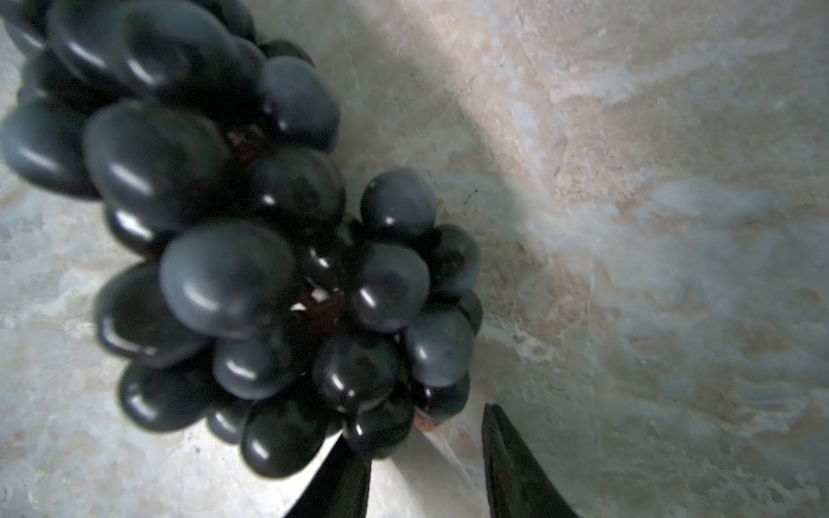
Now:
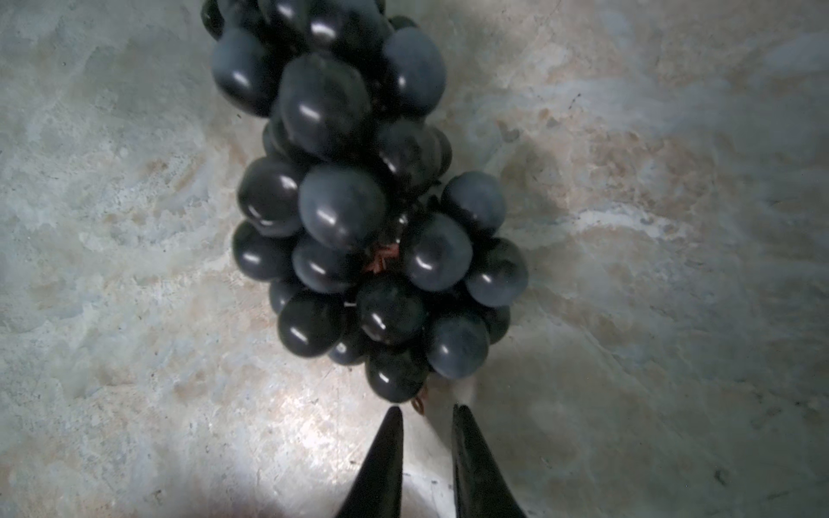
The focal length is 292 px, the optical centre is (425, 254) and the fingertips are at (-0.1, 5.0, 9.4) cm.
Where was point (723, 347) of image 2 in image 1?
[564, 472]
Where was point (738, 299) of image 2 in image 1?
[585, 429]
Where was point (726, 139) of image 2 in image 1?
[605, 268]
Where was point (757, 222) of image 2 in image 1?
[616, 357]
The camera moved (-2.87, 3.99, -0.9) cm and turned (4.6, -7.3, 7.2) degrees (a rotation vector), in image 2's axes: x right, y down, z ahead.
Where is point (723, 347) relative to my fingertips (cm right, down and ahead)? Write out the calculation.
Match in image 1: (564, 472)
Lens distortion: small
With the camera's turn undone = (564, 472) rotated by (-4.6, 7.3, -7.2) degrees = (658, 506)
Disparity in y = 506 - 347 = 159 px
Pixels from centre = 506 - 254 = 252 px
Depth = (focal length * move down - pixels from centre * move ahead) / disparity = (292 * 3.99 - 252 * (-0.9)) / 159 = (1165.08 - (-226.8)) / 159 = 1391.88 / 159 = 8.8 cm
Right of the camera: about 9.0 cm
Down from the camera: about 2.6 cm
From the fingertips = (right, down, depth) - fingertips = (9.0, 2.6, 8.8) - (-0.1, 5.0, 9.4) = (9.1, -2.4, -0.6) cm
Between the fingers? no
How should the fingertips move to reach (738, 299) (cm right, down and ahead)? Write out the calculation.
Match in image 1: (585, 429)
Lens distortion: small
With the camera's turn undone = (585, 429) rotated by (-4.6, 7.3, -7.2) degrees = (674, 453)
Disparity in y = 453 - 299 = 154 px
Pixels from centre = 453 - 254 = 199 px
Depth = (focal length * move down - pixels from centre * move ahead) / disparity = (292 * 3.99 - 199 * (-0.9)) / 154 = (1165.08 - (-179.1)) / 154 = 1344.18 / 154 = 8.7 cm
Right of the camera = (x - centre x) * depth / focal length = (738 - 425) * 8.7 / 292 = 9.3 cm
Down from the camera = (y - centre y) * depth / focal length = (299 - 254) * 8.7 / 292 = 1.3 cm
From the fingertips = (right, down, depth) - fingertips = (9.3, 1.3, 8.7) - (-0.1, 5.0, 9.4) = (9.4, -3.7, -0.7) cm
Between the fingers? no
